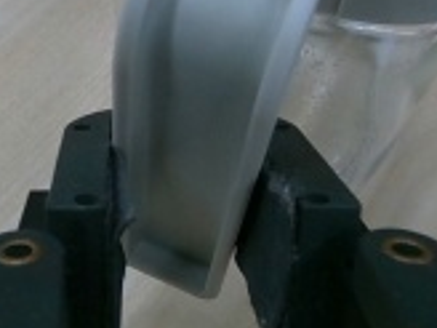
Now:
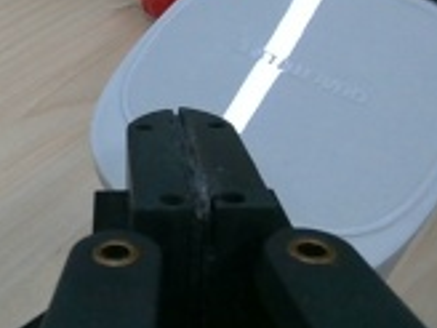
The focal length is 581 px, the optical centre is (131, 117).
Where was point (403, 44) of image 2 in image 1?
out of view
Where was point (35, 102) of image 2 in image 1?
out of view
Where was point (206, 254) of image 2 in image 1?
on the gripper
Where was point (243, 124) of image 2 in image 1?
out of view
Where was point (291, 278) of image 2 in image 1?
on the gripper
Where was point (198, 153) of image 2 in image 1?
on the gripper
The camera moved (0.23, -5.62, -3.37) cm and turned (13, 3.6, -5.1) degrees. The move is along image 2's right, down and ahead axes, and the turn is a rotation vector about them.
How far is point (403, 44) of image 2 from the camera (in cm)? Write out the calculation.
Match in image 1: out of view, so can't triangulate
Estimated depth ≈ 14.4 cm
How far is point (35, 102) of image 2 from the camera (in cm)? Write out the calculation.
Match in image 1: out of view, so can't triangulate
Estimated depth ≈ 30.5 cm
